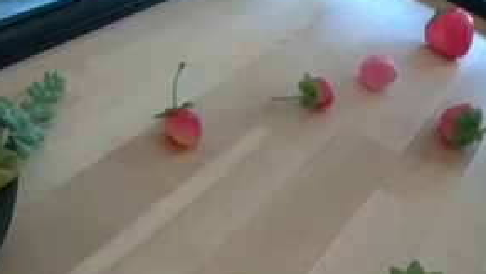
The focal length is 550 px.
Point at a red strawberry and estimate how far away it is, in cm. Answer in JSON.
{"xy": [464, 131], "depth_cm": 42.9}
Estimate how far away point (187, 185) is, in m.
0.333
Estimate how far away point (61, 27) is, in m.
0.390
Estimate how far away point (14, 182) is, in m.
0.231
